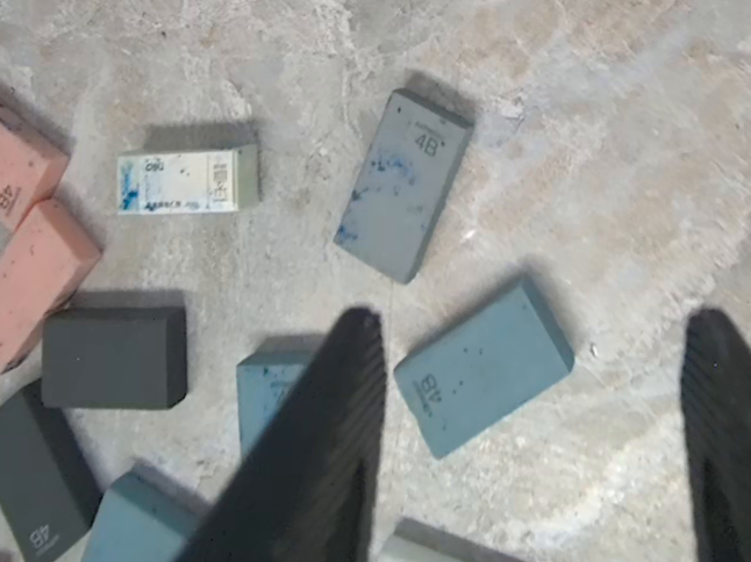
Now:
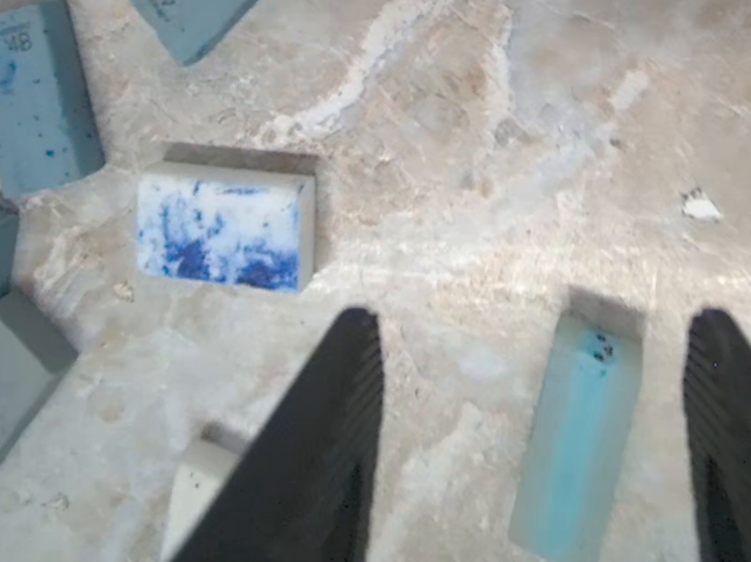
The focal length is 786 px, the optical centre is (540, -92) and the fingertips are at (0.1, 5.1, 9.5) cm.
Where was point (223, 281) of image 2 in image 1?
out of view
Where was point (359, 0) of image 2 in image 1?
[607, 428]
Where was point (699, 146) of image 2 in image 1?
out of view
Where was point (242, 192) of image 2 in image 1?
out of view
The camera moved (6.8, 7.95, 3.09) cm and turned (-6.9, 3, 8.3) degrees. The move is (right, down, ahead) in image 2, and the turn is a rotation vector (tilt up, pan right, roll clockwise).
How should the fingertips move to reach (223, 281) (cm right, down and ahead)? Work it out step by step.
In image 1: out of view, so can't triangulate
Depth ~ 19.3 cm
Right of the camera ~ -7.8 cm
Down from the camera ~ 8.6 cm
Offset = (right, down, depth) - fingertips = (-7.8, 8.6, 19.3) - (0.1, 5.1, 9.5) = (-7.9, 3.5, 9.8) cm
Would the fingertips close on that exact spot? no
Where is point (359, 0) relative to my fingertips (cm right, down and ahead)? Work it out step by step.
In image 1: (607, 428)
Lens distortion: small, but non-square pixels can throw off triangulation
Depth ~ 19.5 cm
Right of the camera ~ -4.5 cm
Down from the camera ~ 2.1 cm
Offset = (right, down, depth) - fingertips = (-4.5, 2.1, 19.5) - (0.1, 5.1, 9.5) = (-4.6, -3.0, 10.0) cm
Would the fingertips close on that exact spot? no
